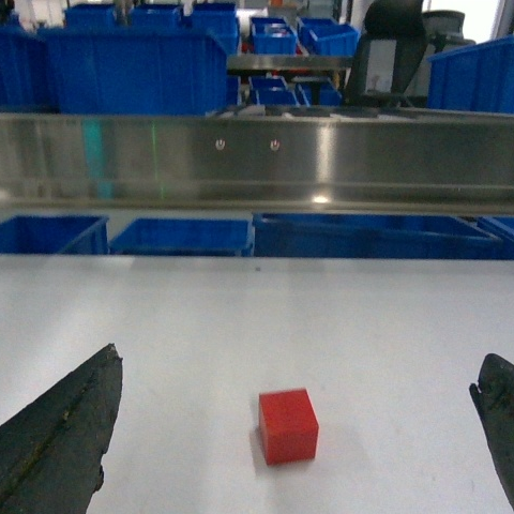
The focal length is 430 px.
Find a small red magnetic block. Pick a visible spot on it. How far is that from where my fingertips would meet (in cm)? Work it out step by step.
Where the fingertips would meet: at (298, 363), depth ≈ 10.1 cm
Small red magnetic block: at (289, 425), depth ≈ 28.5 cm
Ahead = object depth - fingertip depth = 28.5 - 10.1 = 18.4 cm
Right of the fingertips ≈ 1.1 cm
Down from the fingertips ≈ 8.3 cm
Total distance = sqrt(ahead^2 + right^2 + down^2) = sqrt(18.4^2 + 1.1^2 + 8.3^2) = 20.2 cm
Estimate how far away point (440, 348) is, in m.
0.413
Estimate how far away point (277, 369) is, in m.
0.382
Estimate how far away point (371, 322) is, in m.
0.444
